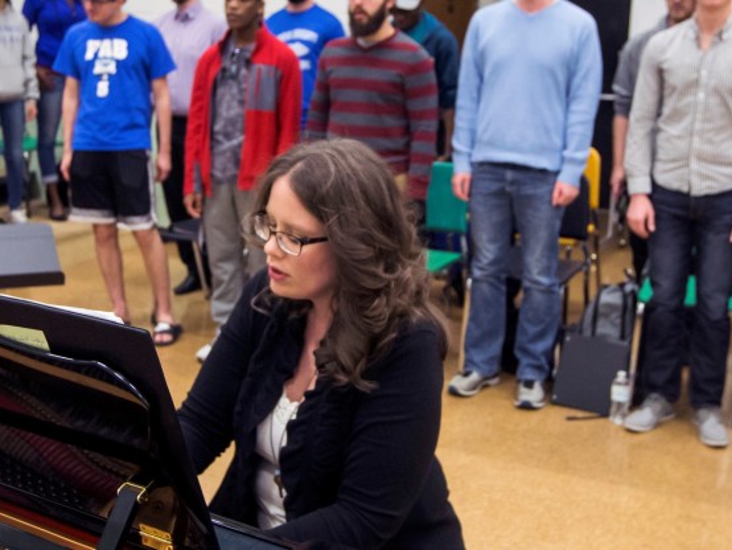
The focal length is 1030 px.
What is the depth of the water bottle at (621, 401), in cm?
376.9
